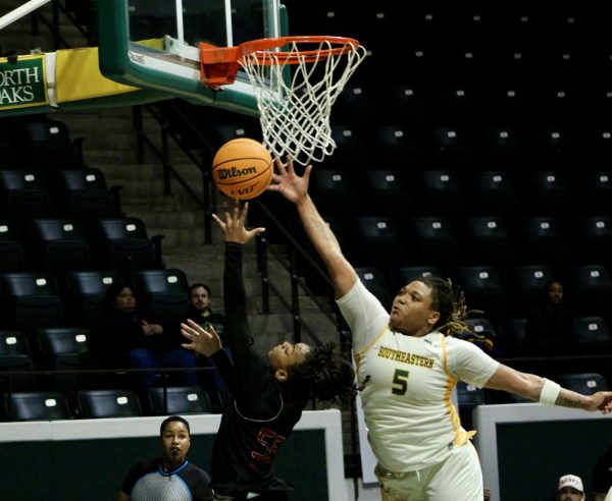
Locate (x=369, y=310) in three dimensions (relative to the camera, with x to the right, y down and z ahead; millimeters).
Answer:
(309, 290, 10662)

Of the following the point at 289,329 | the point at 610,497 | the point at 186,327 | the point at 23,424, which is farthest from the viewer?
the point at 289,329

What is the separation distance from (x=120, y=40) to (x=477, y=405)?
787 centimetres

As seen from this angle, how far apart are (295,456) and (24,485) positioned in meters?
2.31

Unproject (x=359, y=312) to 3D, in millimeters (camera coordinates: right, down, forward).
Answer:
(260, 299, 10650)

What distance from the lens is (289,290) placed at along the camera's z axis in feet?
72.3

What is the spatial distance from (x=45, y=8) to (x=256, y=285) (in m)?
5.43

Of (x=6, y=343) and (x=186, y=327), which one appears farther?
(x=6, y=343)

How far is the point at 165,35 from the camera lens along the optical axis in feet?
42.6

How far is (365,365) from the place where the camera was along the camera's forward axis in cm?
1068

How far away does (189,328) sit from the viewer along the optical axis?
33.3 feet

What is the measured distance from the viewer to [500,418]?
734 inches

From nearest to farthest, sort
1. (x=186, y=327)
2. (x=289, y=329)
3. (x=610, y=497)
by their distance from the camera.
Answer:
(x=186, y=327) → (x=610, y=497) → (x=289, y=329)

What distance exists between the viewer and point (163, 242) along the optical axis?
2249 centimetres

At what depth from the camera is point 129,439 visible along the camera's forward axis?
17219 millimetres

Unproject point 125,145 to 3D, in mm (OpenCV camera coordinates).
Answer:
(-1939, -1137, 23662)

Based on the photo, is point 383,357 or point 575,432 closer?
point 383,357

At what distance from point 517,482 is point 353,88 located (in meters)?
7.99

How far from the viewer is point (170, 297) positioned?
19.5 meters

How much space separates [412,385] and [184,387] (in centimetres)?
788

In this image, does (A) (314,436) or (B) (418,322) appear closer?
(B) (418,322)

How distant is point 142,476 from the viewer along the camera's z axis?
50.5ft

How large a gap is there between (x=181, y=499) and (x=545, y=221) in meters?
9.23
